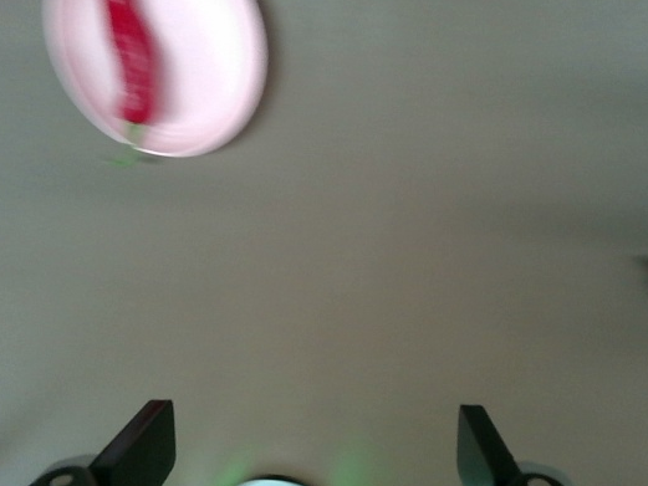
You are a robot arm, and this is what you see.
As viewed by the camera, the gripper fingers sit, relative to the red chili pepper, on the right.
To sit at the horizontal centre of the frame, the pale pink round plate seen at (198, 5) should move right.
